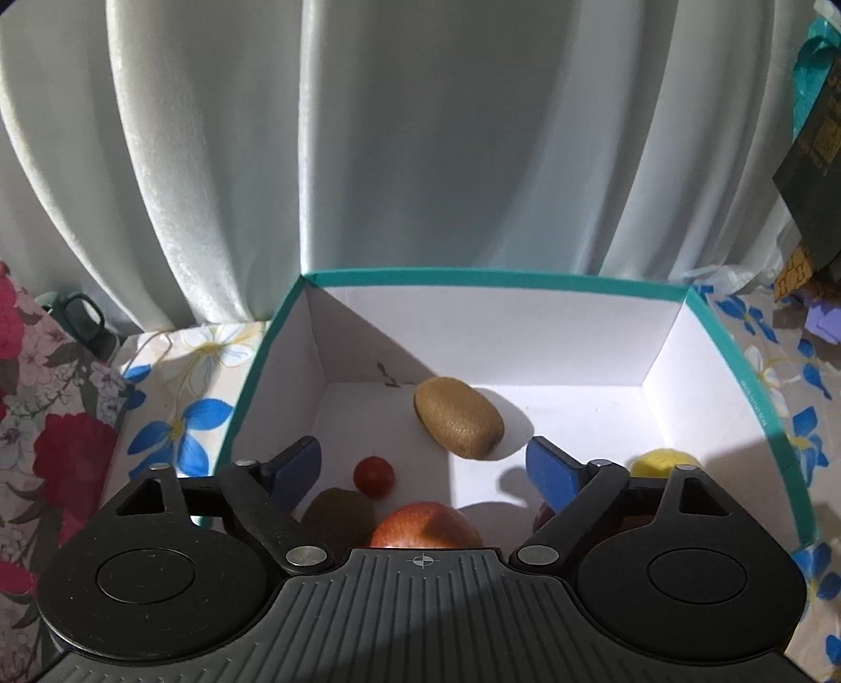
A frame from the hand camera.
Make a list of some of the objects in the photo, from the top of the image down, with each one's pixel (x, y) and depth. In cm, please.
silver curtain: [178, 163], 23.9 cm
white box: [618, 371], 30.2 cm
brown kiwi: [462, 421], 25.3 cm
yellow lemon: [656, 463], 20.3 cm
red cherry tomato: [373, 476], 24.0 cm
brown kiwi: [342, 519], 20.3 cm

